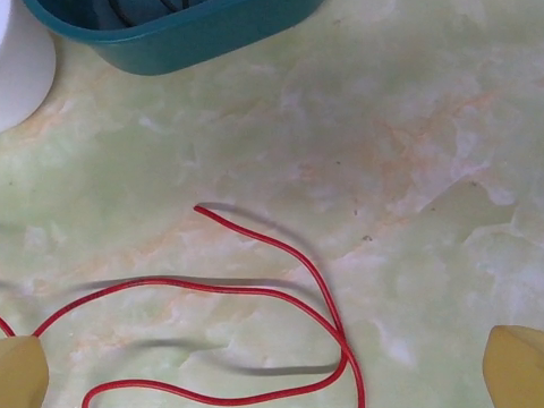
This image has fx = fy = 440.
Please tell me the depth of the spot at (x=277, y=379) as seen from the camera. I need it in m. ~0.221 metres
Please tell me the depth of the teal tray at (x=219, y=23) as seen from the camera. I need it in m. ~0.196 metres
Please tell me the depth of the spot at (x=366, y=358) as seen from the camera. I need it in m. ~0.220 metres
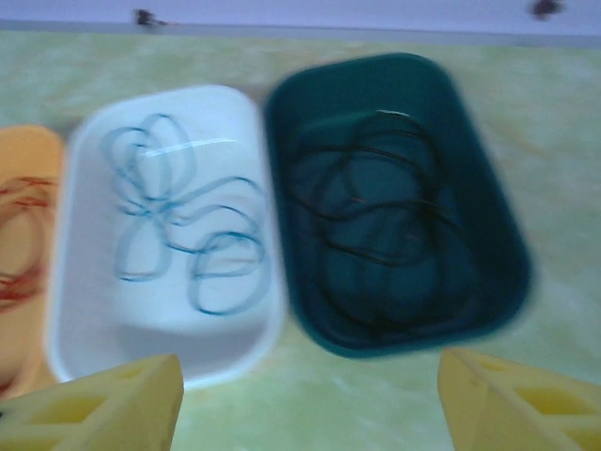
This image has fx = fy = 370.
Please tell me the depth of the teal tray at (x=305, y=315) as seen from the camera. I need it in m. ~0.240 metres
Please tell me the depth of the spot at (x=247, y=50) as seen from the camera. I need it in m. ~0.428 metres
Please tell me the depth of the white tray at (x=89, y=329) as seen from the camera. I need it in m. ~0.275 metres
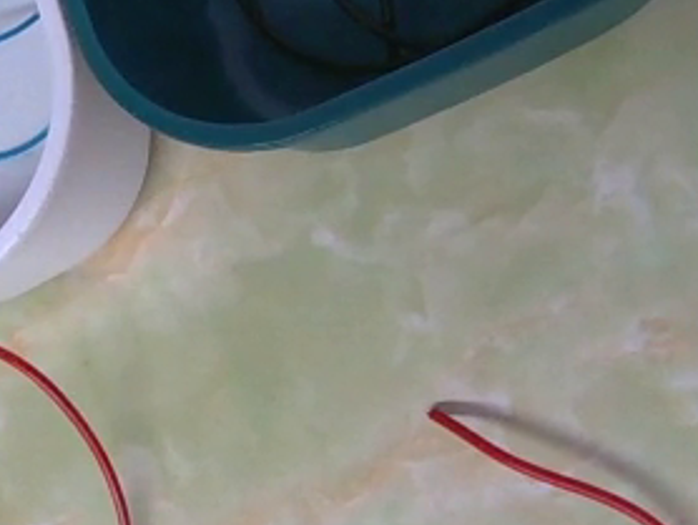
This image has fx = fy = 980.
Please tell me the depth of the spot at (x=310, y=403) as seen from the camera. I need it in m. ~0.277 metres
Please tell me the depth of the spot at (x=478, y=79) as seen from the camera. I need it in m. ~0.230 metres
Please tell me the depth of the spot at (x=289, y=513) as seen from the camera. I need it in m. ~0.276 metres
